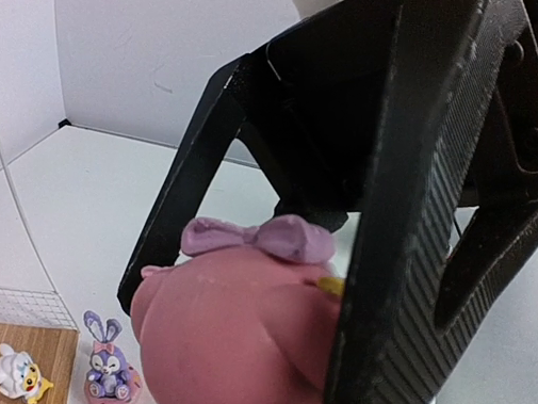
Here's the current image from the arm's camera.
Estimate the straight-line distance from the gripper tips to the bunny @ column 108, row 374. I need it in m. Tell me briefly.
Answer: That's about 0.294 m.
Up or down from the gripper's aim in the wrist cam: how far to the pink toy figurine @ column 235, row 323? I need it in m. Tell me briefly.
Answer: A correction of 0.049 m up.
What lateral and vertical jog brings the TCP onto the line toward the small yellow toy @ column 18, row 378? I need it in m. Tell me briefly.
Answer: Slide 0.246 m to the left and 0.152 m down.
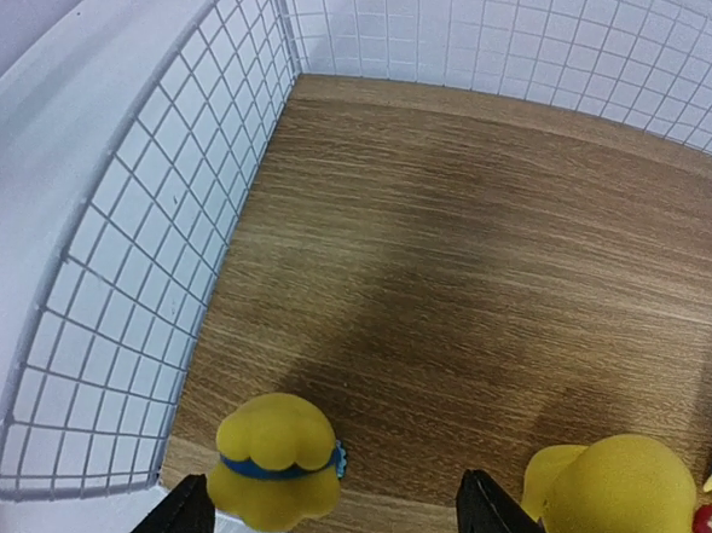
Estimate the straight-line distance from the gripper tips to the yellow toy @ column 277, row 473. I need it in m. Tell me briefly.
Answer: That's about 0.023 m.
